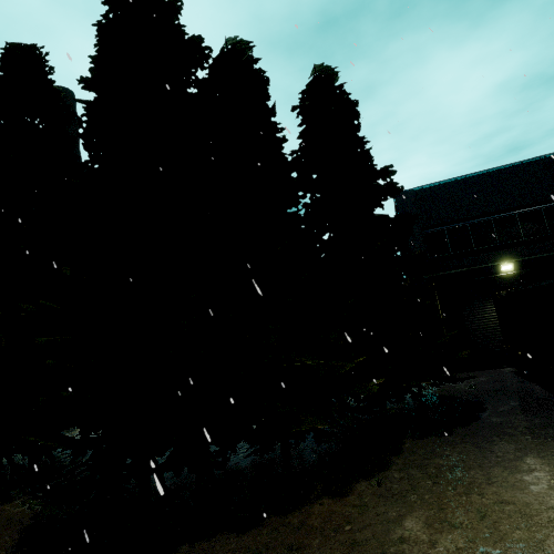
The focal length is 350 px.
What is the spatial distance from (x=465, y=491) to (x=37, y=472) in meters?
12.7

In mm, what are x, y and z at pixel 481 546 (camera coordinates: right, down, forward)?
(2759, 3594, 4871)

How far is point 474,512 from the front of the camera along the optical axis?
5693 millimetres

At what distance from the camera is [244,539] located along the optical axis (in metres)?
6.01

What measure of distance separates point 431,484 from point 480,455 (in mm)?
1748

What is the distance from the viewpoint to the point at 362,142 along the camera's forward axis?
14.3 meters

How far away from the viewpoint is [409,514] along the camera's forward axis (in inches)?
233

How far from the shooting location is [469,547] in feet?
16.0

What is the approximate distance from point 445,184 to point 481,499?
56.1 feet

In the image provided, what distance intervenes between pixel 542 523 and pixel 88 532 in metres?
7.85

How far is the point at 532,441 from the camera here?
8075 mm

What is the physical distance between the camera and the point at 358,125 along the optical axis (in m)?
14.0

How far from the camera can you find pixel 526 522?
17.2ft

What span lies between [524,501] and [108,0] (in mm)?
15349

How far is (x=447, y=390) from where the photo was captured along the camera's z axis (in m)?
14.5

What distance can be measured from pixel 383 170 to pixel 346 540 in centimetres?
1145

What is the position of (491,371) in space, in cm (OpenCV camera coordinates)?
(1035, 443, 1709)

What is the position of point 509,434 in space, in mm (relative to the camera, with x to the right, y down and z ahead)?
(5668, 3781, 8700)
